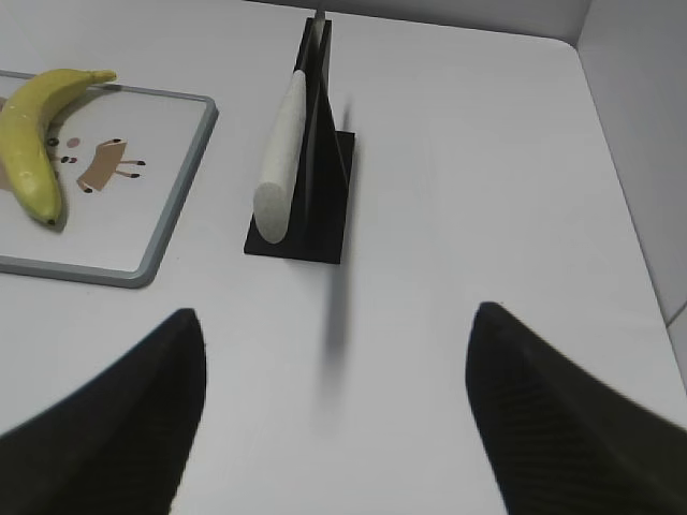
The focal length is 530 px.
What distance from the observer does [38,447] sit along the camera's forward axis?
6.8cm

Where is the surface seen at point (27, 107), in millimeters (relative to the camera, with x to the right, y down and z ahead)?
(-267, -109, 445)

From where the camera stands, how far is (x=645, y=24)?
48.6 cm

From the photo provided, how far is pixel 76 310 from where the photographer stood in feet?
1.249

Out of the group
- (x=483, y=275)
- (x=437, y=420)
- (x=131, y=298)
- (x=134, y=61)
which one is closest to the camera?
(x=437, y=420)

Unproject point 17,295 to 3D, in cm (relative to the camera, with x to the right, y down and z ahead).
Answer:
(-23.7, 4.2, 38.4)

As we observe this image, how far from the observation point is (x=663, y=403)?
0.371 meters

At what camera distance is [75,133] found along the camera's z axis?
479 millimetres

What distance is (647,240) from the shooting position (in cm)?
45.0

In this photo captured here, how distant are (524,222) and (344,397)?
22.7cm

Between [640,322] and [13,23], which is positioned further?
[13,23]

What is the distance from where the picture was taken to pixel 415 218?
0.458 metres

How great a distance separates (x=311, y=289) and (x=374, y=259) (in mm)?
59

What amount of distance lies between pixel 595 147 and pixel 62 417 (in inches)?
21.75

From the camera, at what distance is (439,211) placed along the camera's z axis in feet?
1.526

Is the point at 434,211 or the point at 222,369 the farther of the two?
the point at 434,211

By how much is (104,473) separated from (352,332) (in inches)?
12.59

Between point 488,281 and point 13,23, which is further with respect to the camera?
point 13,23

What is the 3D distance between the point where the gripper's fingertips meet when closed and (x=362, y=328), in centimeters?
27.2

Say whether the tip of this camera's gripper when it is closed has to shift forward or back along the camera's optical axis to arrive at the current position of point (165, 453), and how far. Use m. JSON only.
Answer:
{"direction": "back", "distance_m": 0.025}

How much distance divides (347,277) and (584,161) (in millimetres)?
274

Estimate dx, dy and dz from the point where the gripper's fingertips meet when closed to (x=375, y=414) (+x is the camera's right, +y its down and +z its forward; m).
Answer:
(0.021, 0.092, 0.230)

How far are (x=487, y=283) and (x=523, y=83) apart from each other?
279 millimetres

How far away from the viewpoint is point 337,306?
0.399 meters

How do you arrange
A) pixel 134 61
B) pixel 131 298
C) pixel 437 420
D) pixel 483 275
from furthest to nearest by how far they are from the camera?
pixel 134 61, pixel 483 275, pixel 131 298, pixel 437 420

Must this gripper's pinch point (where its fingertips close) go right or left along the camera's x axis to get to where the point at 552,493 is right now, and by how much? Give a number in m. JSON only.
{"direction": "right", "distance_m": 0.033}

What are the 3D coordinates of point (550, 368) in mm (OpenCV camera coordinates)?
(35, 22, 90)
